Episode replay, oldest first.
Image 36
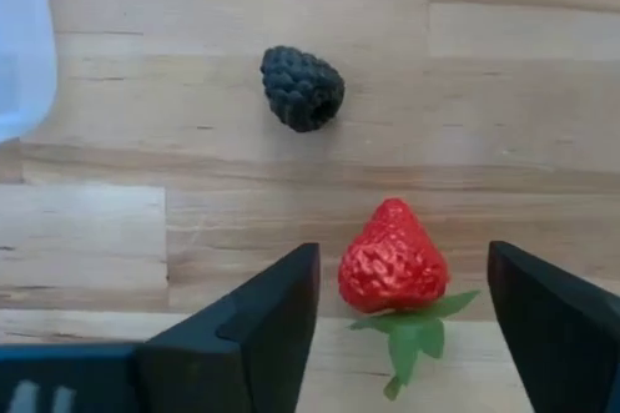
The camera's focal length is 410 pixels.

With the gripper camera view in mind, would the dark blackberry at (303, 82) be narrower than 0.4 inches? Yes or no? no
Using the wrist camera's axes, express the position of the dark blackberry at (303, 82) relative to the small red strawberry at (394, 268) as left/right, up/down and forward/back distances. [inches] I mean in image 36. left by 1.0 inches, up by 2.0 inches, forward by 0.1 inches
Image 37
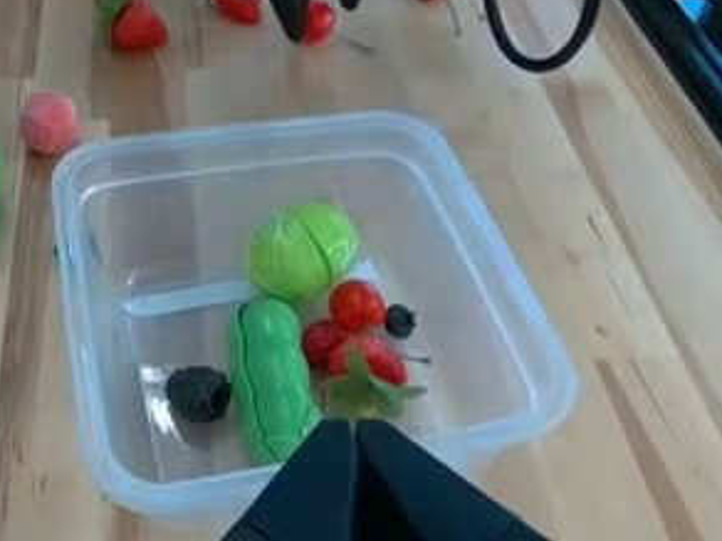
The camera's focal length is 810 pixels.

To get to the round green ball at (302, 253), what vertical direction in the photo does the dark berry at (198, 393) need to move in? up
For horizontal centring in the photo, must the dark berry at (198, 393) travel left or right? right
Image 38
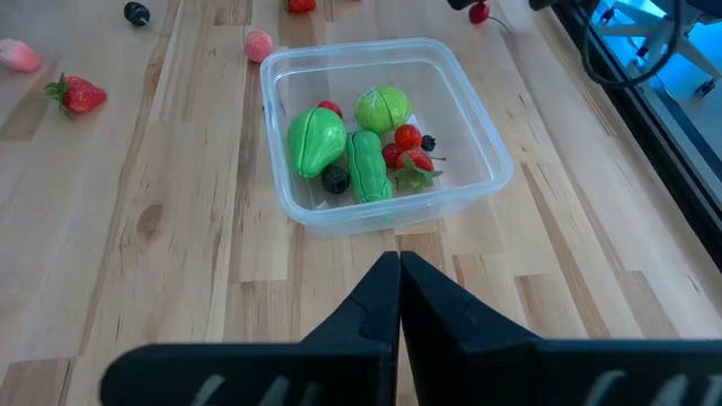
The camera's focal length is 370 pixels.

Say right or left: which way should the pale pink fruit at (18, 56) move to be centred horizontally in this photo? right
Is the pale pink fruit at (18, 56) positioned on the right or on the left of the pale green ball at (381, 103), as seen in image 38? left
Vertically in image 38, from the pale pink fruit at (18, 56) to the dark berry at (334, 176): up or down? down
